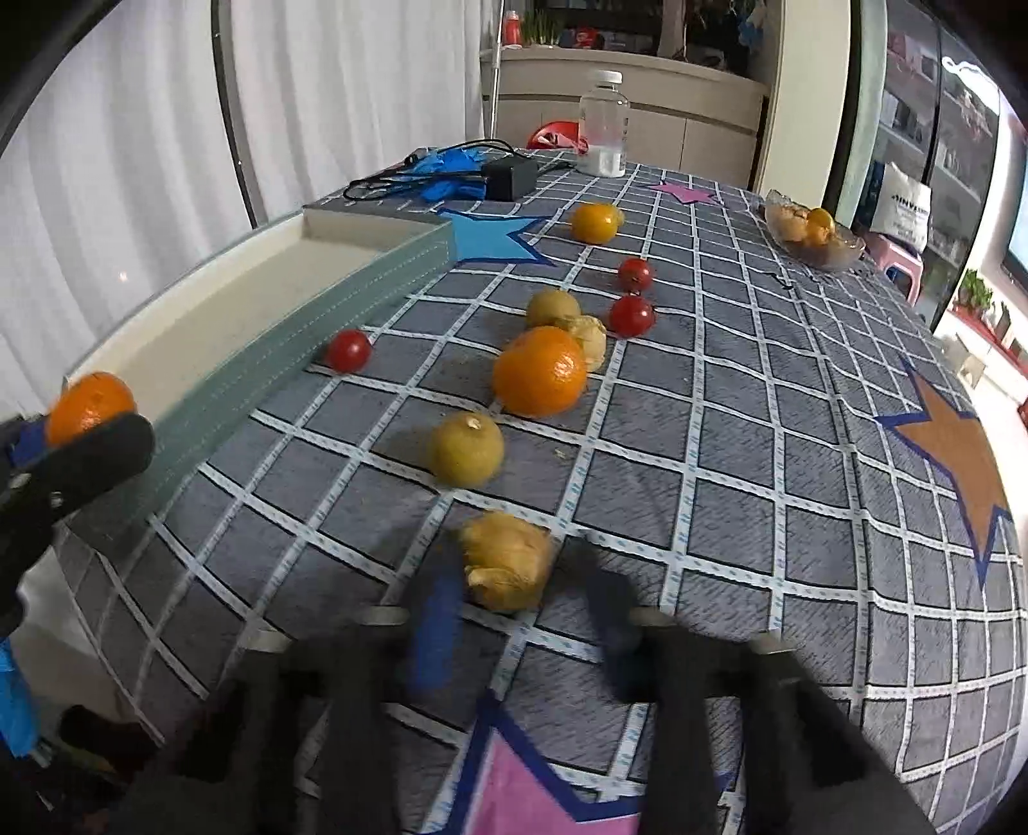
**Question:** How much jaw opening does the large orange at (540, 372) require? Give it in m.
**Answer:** about 0.037m

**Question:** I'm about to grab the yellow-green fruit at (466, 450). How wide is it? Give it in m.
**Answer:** about 0.025m

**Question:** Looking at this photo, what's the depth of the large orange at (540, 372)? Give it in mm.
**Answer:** about 145mm

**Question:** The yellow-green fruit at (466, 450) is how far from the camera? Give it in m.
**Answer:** about 0.130m

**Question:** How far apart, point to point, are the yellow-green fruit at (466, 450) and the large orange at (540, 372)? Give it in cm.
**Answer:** about 4.1cm

